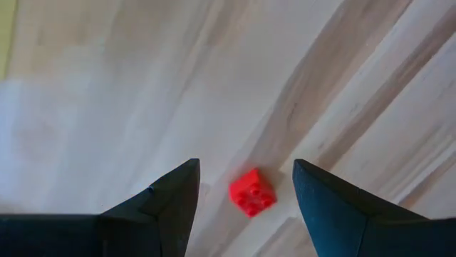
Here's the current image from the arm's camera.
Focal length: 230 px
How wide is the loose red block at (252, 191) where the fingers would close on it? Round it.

4 cm or so.

